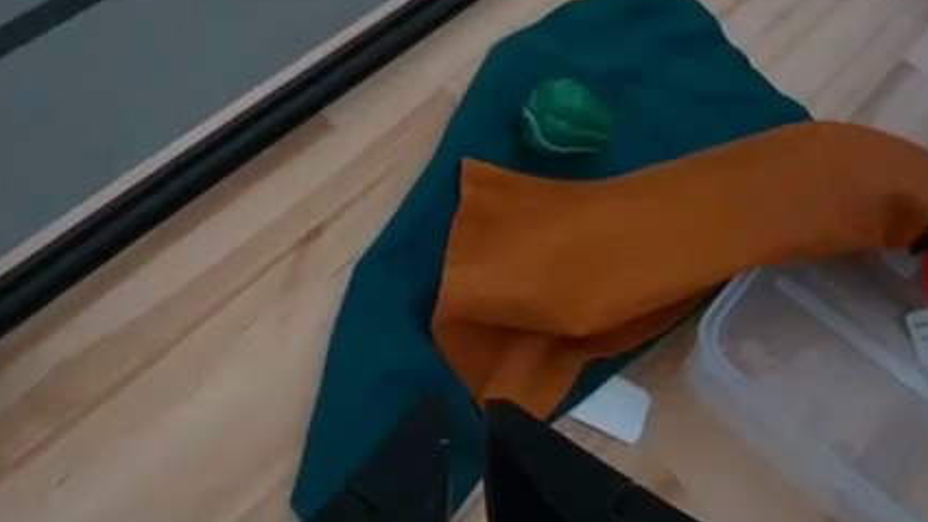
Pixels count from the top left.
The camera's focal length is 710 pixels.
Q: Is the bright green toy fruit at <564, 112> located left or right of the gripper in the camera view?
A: right
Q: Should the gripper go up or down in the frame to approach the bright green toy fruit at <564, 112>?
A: up
